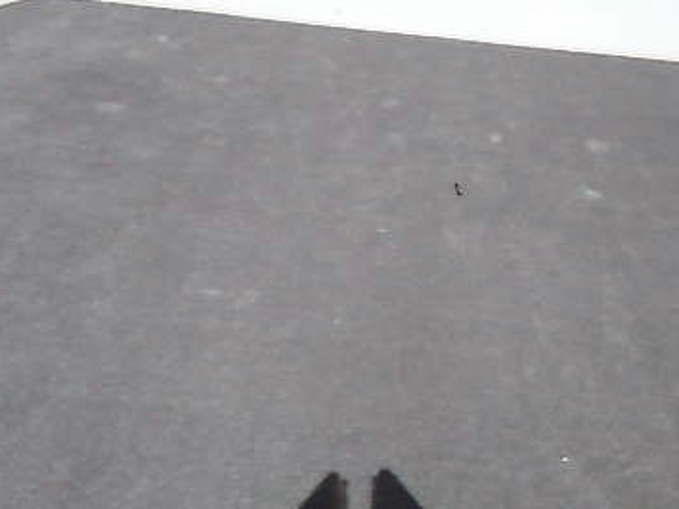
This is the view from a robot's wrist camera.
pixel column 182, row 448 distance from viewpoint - 292 mm
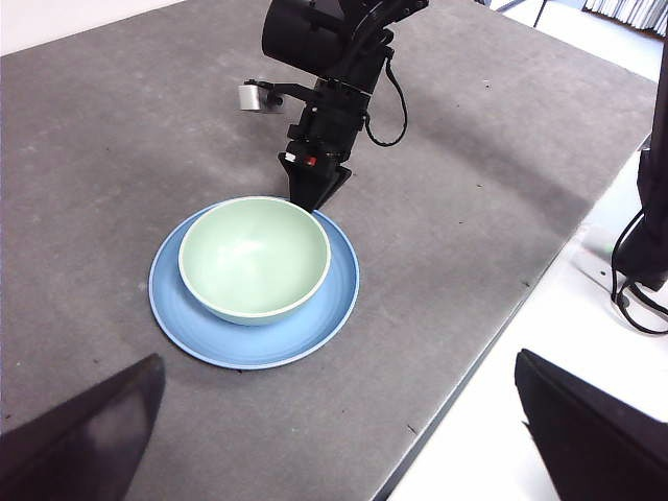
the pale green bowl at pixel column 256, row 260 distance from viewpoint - 500 mm
